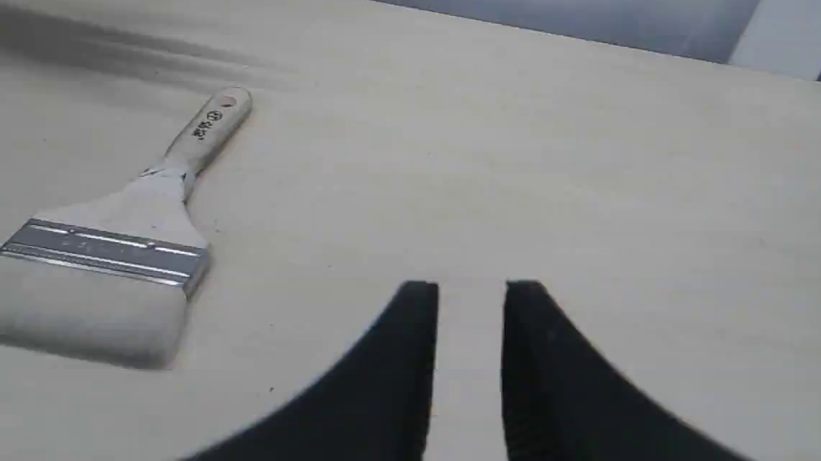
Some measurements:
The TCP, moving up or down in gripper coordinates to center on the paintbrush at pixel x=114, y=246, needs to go 2.9 in down.
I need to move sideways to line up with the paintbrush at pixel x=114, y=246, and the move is 6.8 in to the left.
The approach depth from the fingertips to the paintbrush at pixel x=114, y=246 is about 7.0 in.
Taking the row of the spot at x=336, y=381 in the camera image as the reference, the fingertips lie above it.
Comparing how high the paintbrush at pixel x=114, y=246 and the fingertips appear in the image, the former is higher.
